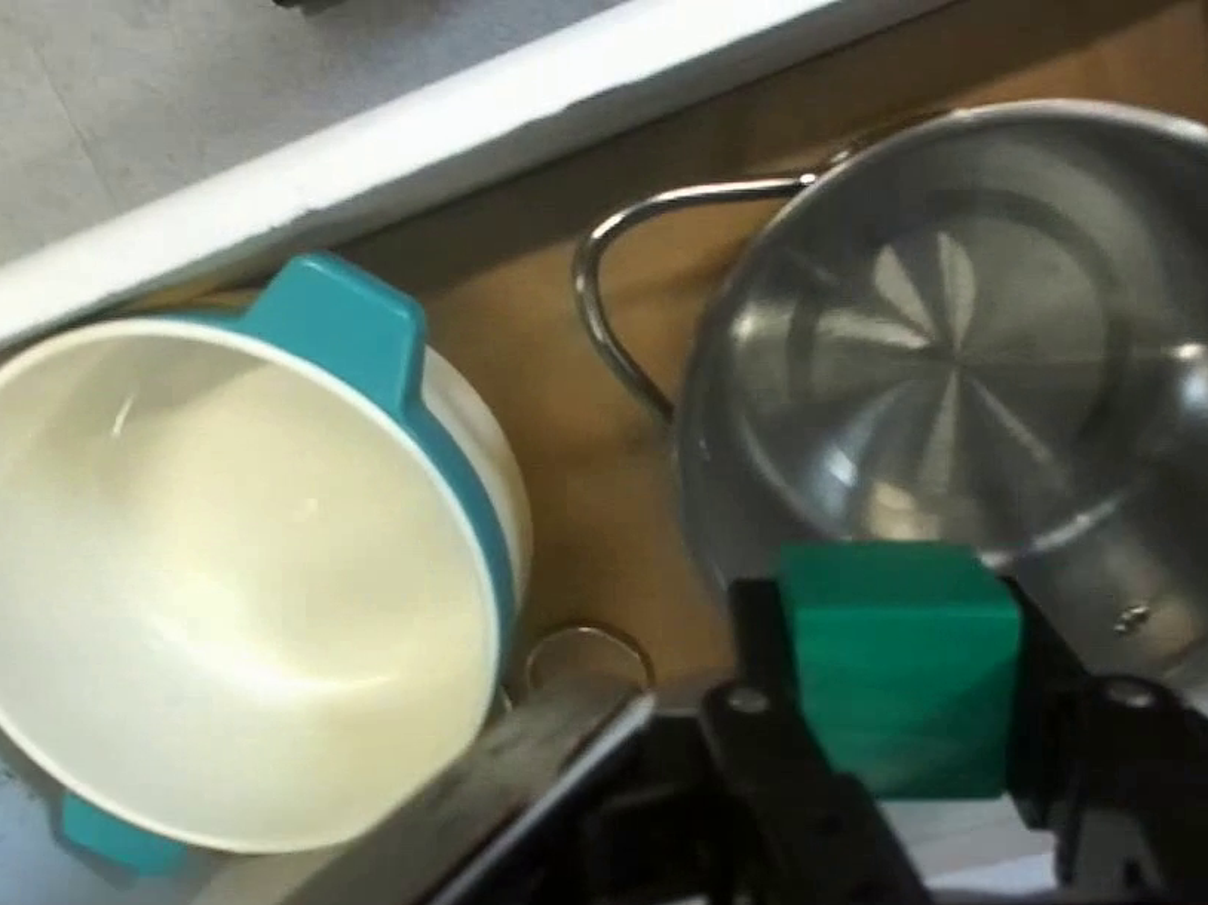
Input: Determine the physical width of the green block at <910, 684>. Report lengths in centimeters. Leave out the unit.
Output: 2.9
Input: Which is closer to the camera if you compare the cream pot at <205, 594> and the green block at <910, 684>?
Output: green block
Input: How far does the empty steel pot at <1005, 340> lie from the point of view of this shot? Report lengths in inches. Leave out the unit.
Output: 9.2
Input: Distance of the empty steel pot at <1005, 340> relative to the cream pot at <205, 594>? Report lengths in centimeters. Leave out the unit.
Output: 21.9
